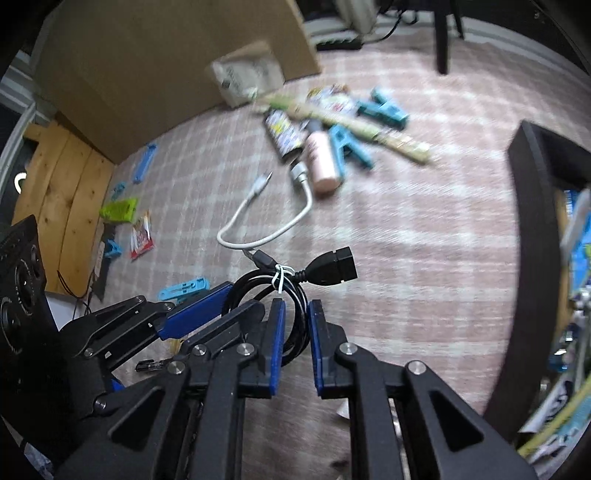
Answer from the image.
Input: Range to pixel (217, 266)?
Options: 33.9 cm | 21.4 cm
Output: 21.4 cm
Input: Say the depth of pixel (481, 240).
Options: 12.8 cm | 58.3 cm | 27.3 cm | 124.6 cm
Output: 12.8 cm
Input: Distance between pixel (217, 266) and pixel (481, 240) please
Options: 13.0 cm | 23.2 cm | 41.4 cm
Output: 23.2 cm
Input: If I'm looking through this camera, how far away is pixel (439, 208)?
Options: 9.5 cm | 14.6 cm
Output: 14.6 cm
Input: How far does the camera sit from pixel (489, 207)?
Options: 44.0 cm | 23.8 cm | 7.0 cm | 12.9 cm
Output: 12.9 cm
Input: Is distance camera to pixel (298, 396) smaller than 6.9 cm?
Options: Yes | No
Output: No
